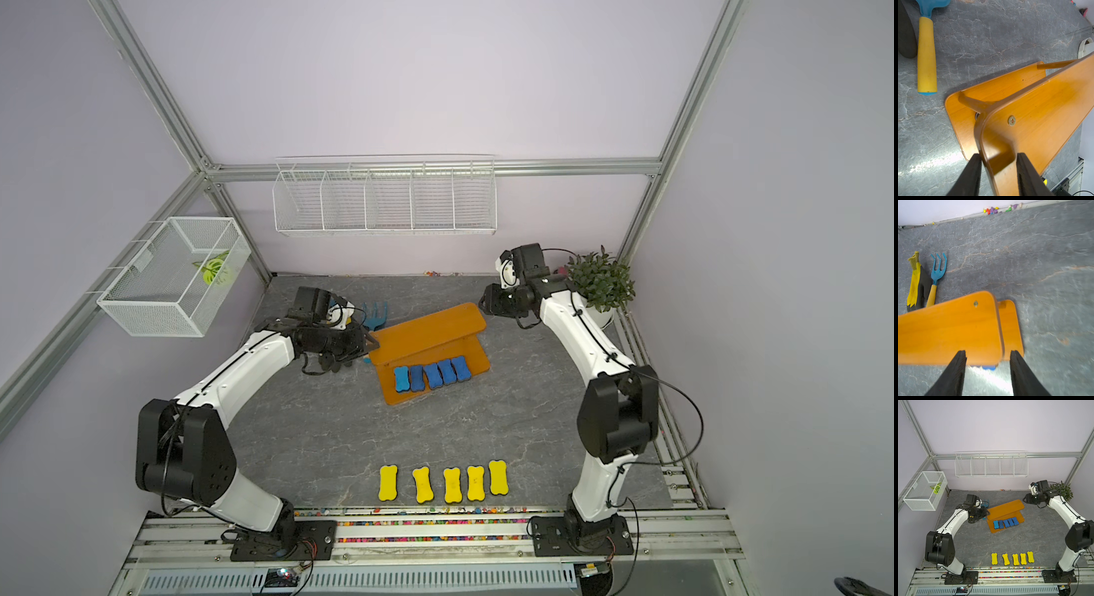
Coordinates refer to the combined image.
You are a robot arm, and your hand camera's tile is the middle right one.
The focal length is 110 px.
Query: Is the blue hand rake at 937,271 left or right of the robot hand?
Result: Left
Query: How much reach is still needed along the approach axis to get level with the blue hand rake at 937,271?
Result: 34.8 centimetres
